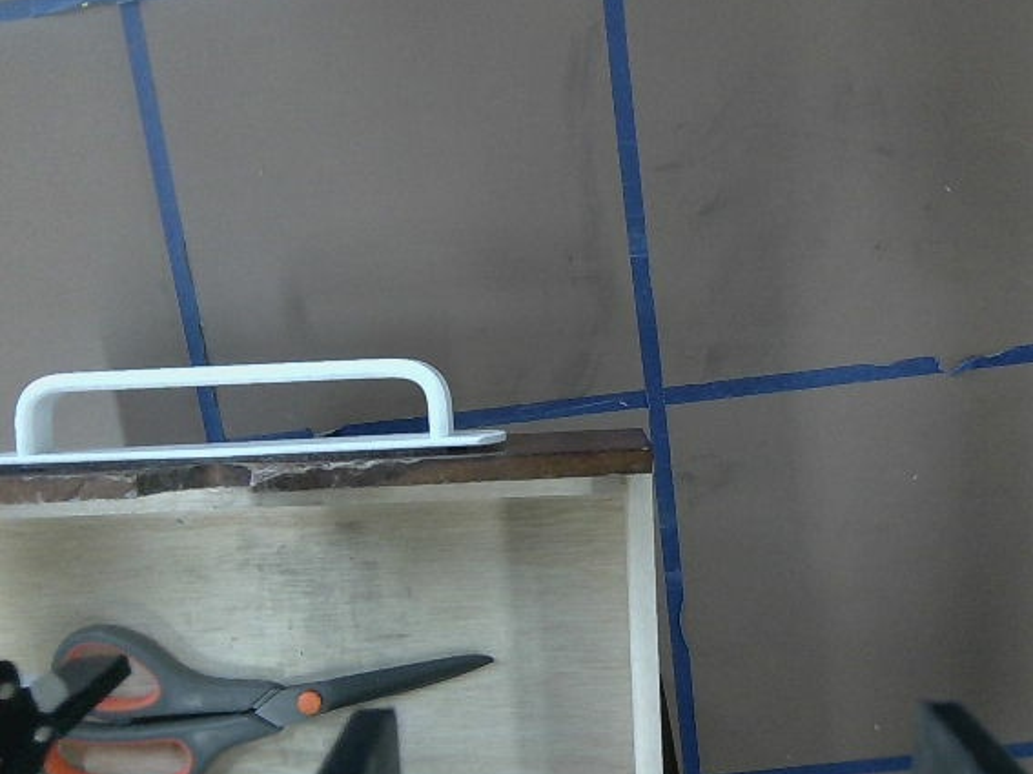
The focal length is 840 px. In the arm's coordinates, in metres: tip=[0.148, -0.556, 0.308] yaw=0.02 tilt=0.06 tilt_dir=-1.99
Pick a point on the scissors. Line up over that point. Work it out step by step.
Scissors: pixel (172, 716)
Where the gripper would land: (630, 513)
Error right in the image ≈ -0.194 m
Error up in the image ≈ -0.093 m
Image right, in the arm's axes = (cos(yaw), sin(yaw)) = (cos(0.02), sin(0.02)) = (1.000, 0.020)
Image up, in the arm's axes = (-sin(yaw), cos(yaw)) = (-0.020, 1.000)
Move = error right * image right + error up * image up = -0.194 * (1.000, 0.020) + (-0.093) * (-0.020, 1.000) = (-0.192, -0.097) m
New position = tip + move = (0.148, -0.556) + (-0.192, -0.097) = (-0.044, -0.653) m
Length of the move = sqrt((-0.192)^2 + (-0.097)^2) = 0.215 m
Lined up to begin with (within 0.02 m)? 0.215 >= 0.02, so no
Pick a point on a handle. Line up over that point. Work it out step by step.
Handle: pixel (39, 397)
Where the gripper would land: (630, 513)
Error right in the image ≈ -0.224 m
Error up in the image ≈ 0.045 m
Image right, in the arm's axes = (cos(yaw), sin(yaw)) = (cos(0.02), sin(0.02)) = (1.000, 0.020)
Image up, in the arm's axes = (-sin(yaw), cos(yaw)) = (-0.020, 1.000)
Move = error right * image right + error up * image up = -0.224 * (1.000, 0.020) + 0.045 * (-0.020, 1.000) = (-0.225, 0.041) m
New position = tip + move = (0.148, -0.556) + (-0.225, 0.041) = (-0.077, -0.515) m
Length of the move = sqrt((-0.225)^2 + 0.041^2) = 0.229 m
Lined up to begin with (within 0.02 m)? 0.229 >= 0.02, so no
